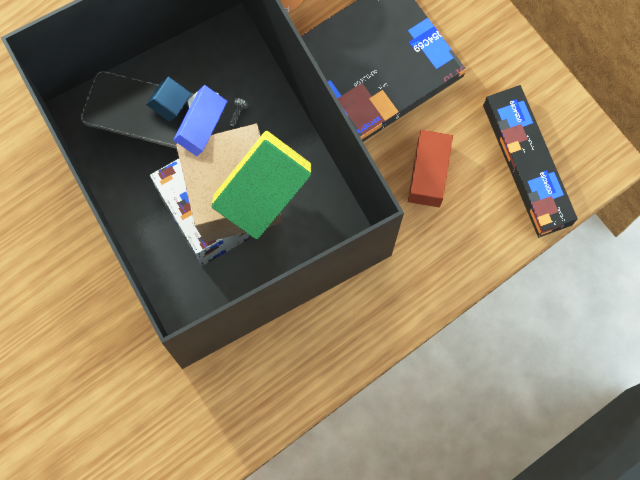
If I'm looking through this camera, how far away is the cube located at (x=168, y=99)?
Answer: 1.51 m
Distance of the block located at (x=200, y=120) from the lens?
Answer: 1.46 m
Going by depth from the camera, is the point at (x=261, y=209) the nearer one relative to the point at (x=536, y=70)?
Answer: yes
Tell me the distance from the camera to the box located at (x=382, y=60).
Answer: 1.63 m
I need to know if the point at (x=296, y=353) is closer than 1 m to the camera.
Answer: no
